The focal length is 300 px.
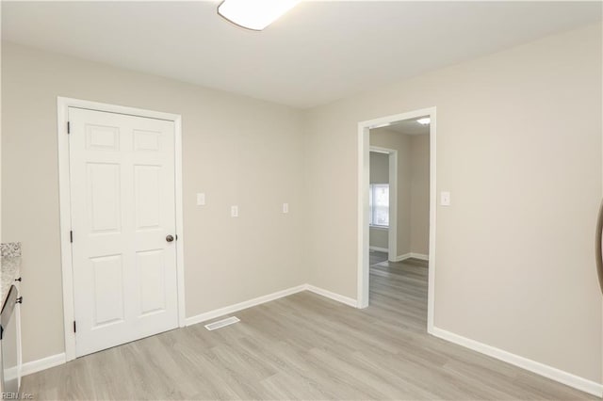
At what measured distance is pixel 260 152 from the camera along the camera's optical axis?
365cm

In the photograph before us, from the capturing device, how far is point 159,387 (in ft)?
6.95

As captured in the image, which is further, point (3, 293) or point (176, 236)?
point (176, 236)

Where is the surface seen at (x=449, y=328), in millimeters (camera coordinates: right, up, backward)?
(1363, -1181, -2736)

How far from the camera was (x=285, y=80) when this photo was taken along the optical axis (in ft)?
9.77

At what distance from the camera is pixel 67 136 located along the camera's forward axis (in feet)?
7.93

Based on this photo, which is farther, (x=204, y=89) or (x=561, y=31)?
(x=204, y=89)

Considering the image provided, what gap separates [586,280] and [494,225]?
2.12 ft

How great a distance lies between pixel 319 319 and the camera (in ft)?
10.6

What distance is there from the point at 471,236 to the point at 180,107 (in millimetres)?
2983

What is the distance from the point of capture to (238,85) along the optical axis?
122 inches

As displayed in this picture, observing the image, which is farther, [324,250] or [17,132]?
[324,250]

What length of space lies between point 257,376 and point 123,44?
2.69 metres

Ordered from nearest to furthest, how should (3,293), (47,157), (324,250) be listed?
(3,293) < (47,157) < (324,250)

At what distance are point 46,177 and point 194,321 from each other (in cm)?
187

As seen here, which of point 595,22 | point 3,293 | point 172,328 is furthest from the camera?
point 172,328

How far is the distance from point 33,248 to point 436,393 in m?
3.13

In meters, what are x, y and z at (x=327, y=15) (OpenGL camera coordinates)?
(0.16, 1.17, -1.89)

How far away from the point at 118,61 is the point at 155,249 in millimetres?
1701

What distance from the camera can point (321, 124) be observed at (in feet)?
12.8

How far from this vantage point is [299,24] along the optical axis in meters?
1.99

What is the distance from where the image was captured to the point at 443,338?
2.76 meters

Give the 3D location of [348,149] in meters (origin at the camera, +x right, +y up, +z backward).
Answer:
(0.56, 0.62, -3.60)
